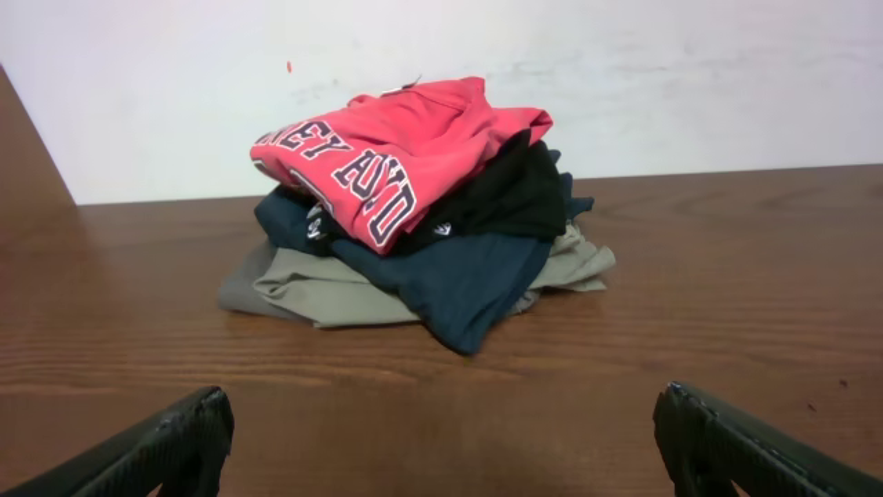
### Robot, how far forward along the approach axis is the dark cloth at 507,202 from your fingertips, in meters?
roughly 0.276 m

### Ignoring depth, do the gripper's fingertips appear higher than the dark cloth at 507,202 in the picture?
no

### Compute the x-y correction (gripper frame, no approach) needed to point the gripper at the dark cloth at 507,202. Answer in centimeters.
right: 5.1 cm, down: 5.5 cm

